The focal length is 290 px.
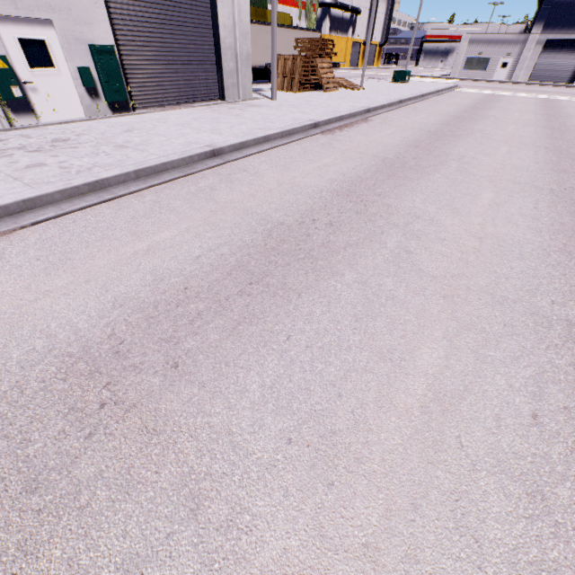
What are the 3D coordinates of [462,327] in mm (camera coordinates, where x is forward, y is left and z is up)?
(2957, -1797, -411)

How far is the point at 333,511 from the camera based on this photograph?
1727 millimetres

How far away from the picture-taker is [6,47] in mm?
7922

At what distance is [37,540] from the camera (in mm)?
1584

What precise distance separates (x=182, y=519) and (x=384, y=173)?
7136mm

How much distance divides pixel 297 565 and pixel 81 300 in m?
3.06

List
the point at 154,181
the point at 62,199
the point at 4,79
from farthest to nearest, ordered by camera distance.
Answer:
1. the point at 4,79
2. the point at 154,181
3. the point at 62,199

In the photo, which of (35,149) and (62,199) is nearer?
(62,199)

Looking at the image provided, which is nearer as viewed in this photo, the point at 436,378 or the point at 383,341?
the point at 436,378

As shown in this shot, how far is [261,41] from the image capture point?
2302 cm

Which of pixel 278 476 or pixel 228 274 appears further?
pixel 228 274

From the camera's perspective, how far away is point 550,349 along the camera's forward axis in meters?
2.77

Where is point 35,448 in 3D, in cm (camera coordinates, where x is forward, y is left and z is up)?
(194, 170, -109)

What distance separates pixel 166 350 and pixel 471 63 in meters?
58.2

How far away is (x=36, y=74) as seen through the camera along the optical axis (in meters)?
8.59

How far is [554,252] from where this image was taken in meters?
4.19

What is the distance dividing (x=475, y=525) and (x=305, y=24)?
64.7m

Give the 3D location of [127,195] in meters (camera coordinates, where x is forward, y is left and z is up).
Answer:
(5.30, 2.96, 1.70)

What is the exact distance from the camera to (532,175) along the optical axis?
7066 mm

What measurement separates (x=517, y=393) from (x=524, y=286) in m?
1.78

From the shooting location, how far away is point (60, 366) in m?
2.45

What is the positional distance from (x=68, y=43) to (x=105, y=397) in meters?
12.0

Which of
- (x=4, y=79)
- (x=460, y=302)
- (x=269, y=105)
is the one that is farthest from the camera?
(x=269, y=105)
